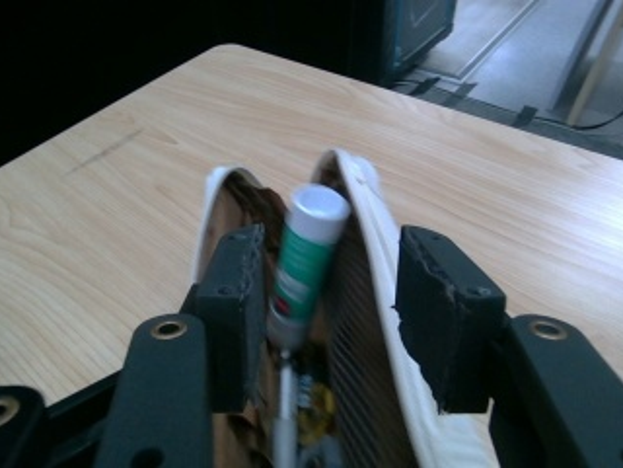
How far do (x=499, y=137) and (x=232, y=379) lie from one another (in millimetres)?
388

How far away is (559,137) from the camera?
1378 millimetres

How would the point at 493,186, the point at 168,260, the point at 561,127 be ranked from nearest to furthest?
the point at 168,260, the point at 493,186, the point at 561,127

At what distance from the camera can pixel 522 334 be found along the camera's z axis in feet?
0.223

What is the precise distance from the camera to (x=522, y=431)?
0.066 meters

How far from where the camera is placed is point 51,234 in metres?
0.342

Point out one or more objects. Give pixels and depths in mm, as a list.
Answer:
- pencil case [372,242]: 170 mm

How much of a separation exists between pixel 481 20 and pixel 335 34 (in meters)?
1.060

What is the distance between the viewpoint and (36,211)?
1.187ft

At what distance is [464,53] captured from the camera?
70.17 inches

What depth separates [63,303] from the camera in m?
0.296

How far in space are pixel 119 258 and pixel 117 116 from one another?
212mm

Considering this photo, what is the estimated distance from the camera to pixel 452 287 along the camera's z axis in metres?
0.076

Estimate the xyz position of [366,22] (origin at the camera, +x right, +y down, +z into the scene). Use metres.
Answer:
(0.170, -0.651, 1.305)

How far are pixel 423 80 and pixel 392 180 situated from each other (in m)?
1.457

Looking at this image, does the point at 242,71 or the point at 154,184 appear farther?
the point at 242,71

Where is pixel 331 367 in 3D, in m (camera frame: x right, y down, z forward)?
(0.009, 0.060, 0.192)

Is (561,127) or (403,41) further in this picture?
(403,41)
